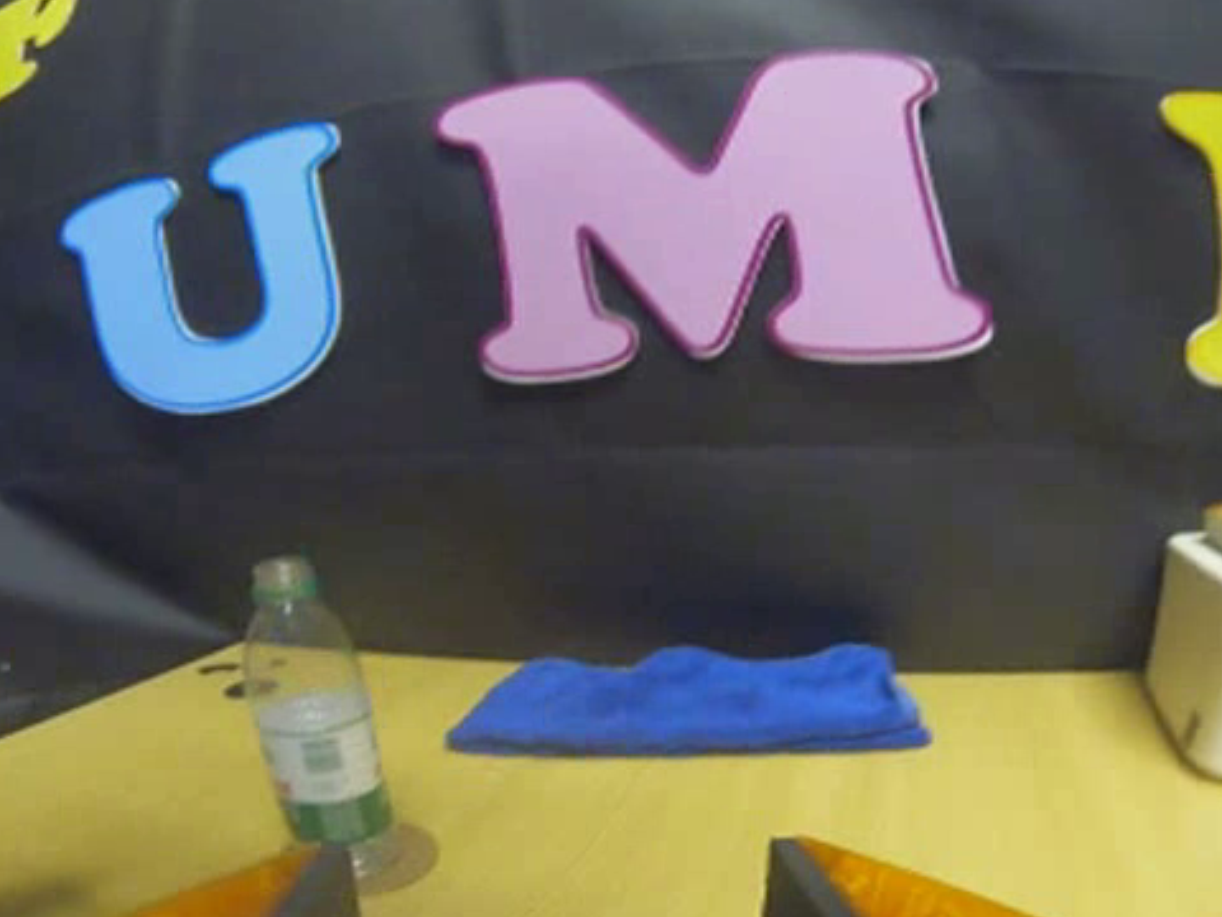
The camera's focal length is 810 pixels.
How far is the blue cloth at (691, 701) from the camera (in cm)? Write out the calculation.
Real size ≈ 33.2 cm
Endpoints: (479, 704), (909, 698)
Apparent size = √((909 − 479)² + (704 − 698)²) = 430 px
Depth = focal length × real size ÷ apparent size = 810 × 33.2 ÷ 430 = 62.5 cm
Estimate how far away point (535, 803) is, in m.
0.510
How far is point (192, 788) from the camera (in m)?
0.554
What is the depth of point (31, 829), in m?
0.495
